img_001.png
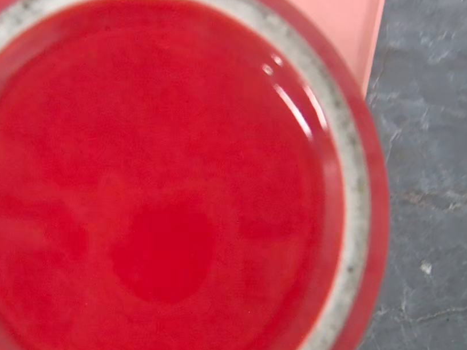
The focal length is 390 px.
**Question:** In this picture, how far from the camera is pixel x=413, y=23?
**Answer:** Roughly 27.4 centimeters.

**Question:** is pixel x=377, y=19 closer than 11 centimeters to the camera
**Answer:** no

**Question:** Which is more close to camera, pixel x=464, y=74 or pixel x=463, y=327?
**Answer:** That's pixel x=463, y=327.

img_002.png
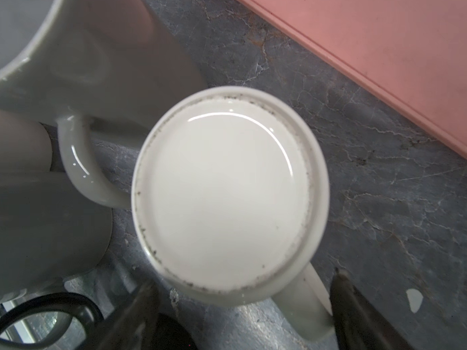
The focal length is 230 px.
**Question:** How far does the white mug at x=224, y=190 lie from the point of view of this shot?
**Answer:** It's roughly 8.9 centimeters from the lens.

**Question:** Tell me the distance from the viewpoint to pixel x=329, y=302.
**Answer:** Roughly 9.2 centimeters from the viewpoint.

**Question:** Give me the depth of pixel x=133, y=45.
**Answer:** It's about 9.8 centimeters away.

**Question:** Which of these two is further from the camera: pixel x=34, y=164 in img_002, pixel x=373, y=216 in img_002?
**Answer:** Pixel x=34, y=164 in img_002 is the more distant one.

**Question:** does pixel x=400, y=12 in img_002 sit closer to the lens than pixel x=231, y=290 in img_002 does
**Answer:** no

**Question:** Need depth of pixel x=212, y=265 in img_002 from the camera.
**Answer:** 8.8 centimeters.

